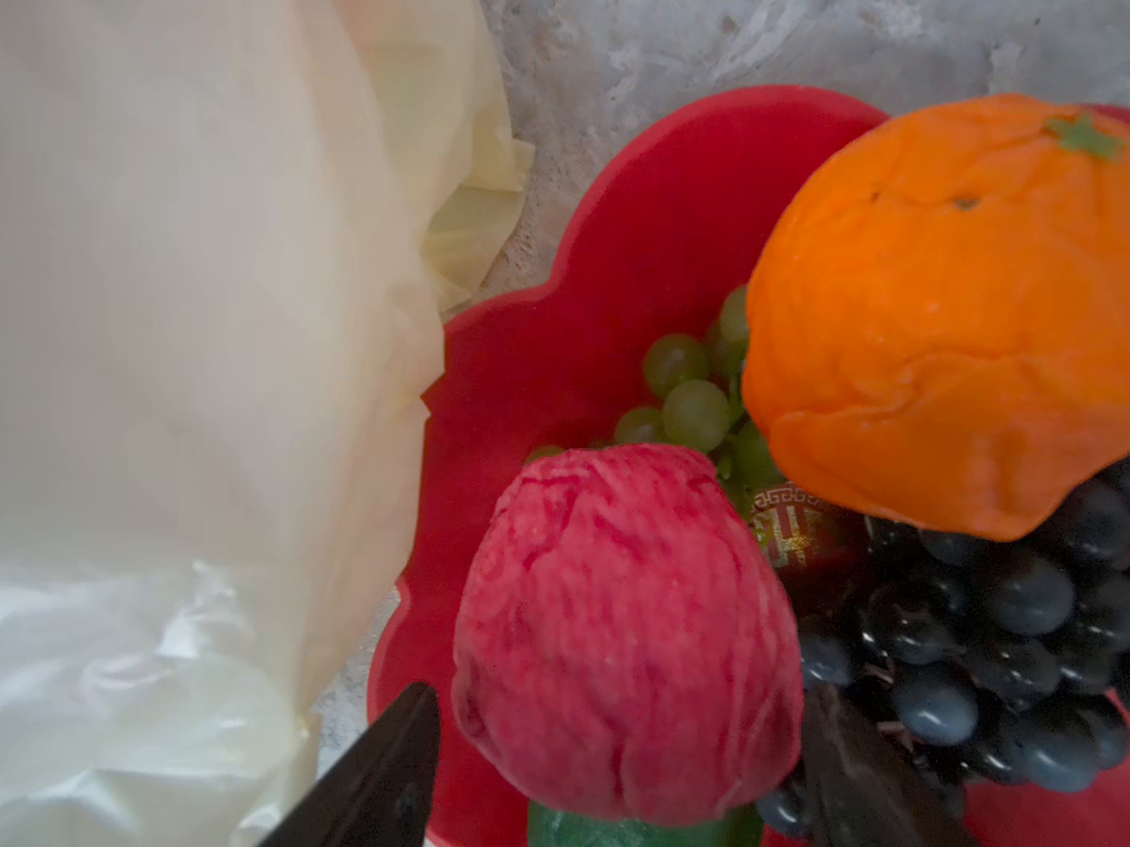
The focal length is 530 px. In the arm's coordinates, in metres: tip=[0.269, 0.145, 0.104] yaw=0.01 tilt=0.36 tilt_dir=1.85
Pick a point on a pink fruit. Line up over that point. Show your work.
Pink fruit: pixel (630, 638)
Going straight down, the gripper lands at: (615, 700)
Error right in the image ≈ 0.002 m
Error up in the image ≈ 0.015 m
Image right, in the arm's axes = (cos(yaw), sin(yaw)) = (cos(0.01), sin(0.01)) = (1.000, 0.010)
Image up, in the arm's axes = (-sin(yaw), cos(yaw)) = (-0.010, 1.000)
Move = error right * image right + error up * image up = 0.002 * (1.000, 0.010) + 0.015 * (-0.010, 1.000) = (0.002, 0.015) m
Goal = tip + move = (0.269, 0.145) + (0.002, 0.015) = (0.271, 0.160) m
Length of the move = sqrt(0.002^2 + 0.015^2) = 0.015 m
Lined up already (within 0.02 m)? 0.015 < 0.02, so yes
